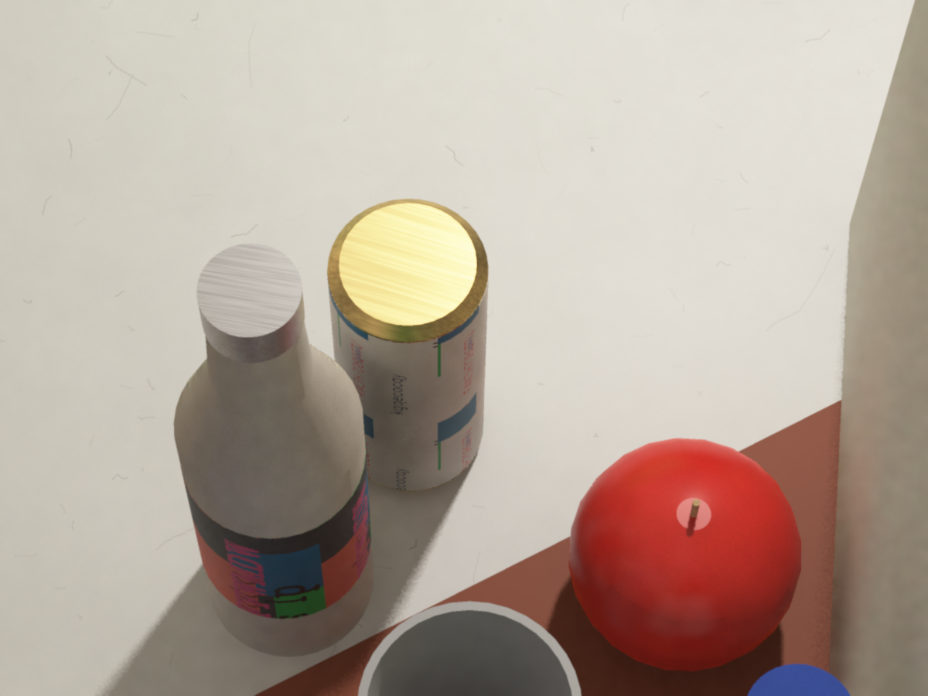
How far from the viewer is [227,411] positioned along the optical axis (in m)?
0.80

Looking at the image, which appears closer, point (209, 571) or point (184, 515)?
point (209, 571)

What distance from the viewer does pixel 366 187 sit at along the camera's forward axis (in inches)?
40.61

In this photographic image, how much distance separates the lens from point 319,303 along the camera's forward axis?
101.0 centimetres

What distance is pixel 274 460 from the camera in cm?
80.8

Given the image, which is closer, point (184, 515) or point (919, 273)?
point (919, 273)

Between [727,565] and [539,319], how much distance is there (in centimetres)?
15.7

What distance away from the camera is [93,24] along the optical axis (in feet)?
3.49

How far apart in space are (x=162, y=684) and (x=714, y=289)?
258mm

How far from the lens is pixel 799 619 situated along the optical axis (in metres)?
0.95

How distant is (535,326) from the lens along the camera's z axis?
100.6cm

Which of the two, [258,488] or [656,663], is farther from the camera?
[656,663]

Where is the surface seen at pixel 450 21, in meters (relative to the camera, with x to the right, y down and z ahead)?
(-0.005, -0.131, 1.065)

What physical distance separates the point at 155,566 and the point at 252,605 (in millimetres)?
71

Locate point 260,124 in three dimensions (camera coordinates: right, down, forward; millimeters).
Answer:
(-80, -88, 1043)

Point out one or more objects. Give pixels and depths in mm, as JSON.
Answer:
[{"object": "bottle", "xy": [274, 462], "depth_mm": 809}]

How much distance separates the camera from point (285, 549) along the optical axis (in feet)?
2.80

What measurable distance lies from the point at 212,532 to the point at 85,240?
201mm
